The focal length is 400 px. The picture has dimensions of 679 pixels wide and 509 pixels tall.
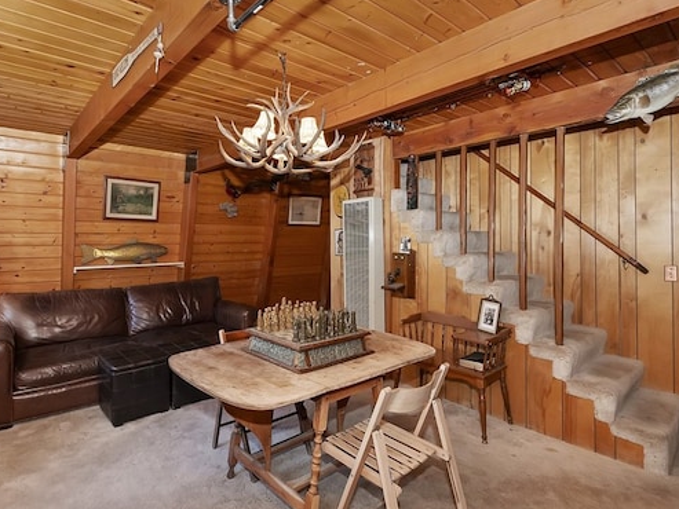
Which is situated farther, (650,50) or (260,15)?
(650,50)

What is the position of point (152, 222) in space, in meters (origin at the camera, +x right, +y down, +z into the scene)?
(-2.19, -0.38, 4.56)

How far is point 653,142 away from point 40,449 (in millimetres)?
4876

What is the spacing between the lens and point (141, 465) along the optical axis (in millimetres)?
2396

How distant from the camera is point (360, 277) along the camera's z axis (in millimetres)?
3952

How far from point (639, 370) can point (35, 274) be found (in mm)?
5483

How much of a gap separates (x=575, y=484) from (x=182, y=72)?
3.31m

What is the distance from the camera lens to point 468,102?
305 centimetres

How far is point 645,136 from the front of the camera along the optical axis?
3.29 m

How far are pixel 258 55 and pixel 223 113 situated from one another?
1095 mm

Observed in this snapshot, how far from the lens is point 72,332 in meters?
3.56

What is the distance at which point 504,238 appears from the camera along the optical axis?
408 cm

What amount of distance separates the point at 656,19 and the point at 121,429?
3.69 meters

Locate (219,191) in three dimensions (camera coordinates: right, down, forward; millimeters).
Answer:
(-1504, -784, 4927)

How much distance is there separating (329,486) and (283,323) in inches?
36.1

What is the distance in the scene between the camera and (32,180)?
3.71m

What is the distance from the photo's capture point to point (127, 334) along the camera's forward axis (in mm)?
3852

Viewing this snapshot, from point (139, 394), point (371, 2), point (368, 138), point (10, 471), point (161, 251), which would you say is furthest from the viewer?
point (161, 251)

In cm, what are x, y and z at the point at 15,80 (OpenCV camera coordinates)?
(-211, -113, 246)

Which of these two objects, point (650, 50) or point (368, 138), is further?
point (368, 138)

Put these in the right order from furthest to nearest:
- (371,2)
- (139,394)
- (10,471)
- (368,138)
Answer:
(368,138) > (139,394) > (10,471) > (371,2)

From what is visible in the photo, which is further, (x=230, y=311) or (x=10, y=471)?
(x=230, y=311)

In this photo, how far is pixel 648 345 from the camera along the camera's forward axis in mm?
3359
